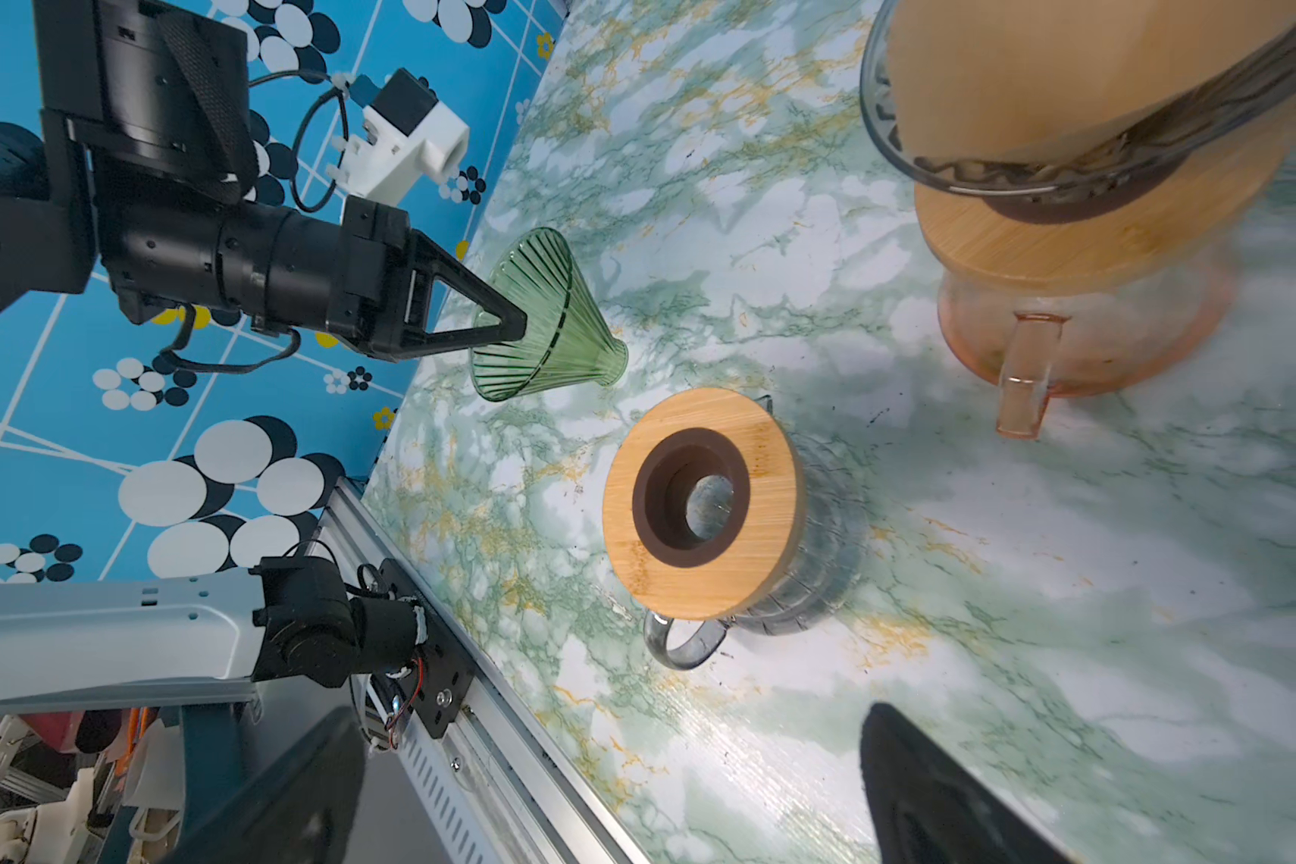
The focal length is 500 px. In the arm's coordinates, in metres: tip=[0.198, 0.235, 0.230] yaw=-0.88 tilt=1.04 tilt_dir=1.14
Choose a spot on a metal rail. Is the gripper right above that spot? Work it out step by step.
Metal rail: at (510, 756)
Where the gripper would land: (871, 700)
Error right in the image ≈ -0.269 m
Error up in the image ≈ -0.040 m
Image right, in the arm's axes = (cos(yaw), sin(yaw)) = (cos(-0.88), sin(-0.88)) = (0.637, -0.771)
Image up, in the arm's axes = (-sin(yaw), cos(yaw)) = (0.771, 0.637)
Move = error right × image right + error up × image up = -0.269 × (0.637, -0.771) + (-0.040) × (0.771, 0.637) = (-0.202, 0.182) m
New position = tip + move = (0.198, 0.235) + (-0.202, 0.182) = (-0.004, 0.417) m
Distance to move = √((-0.202)² + 0.182²) = 0.272 m
Lined up (within 0.02 m)? 0.272 ≥ 0.02, so no
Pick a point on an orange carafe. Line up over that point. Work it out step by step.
Orange carafe: at (1077, 330)
Where the gripper would land: (871, 700)
Error right in the image ≈ 0.114 m
Error up in the image ≈ 0.125 m
Image right, in the arm's axes = (cos(yaw), sin(yaw)) = (cos(-0.88), sin(-0.88)) = (0.637, -0.771)
Image up, in the arm's axes = (-sin(yaw), cos(yaw)) = (0.771, 0.637)
Move = error right × image right + error up × image up = 0.114 × (0.637, -0.771) + 0.125 × (0.771, 0.637) = (0.169, -0.008) m
New position = tip + move = (0.198, 0.235) + (0.169, -0.008) = (0.367, 0.227) m
Distance to move = √(0.169² + (-0.008)²) = 0.169 m
Lined up already (within 0.02 m)? 0.169 ≥ 0.02, so no
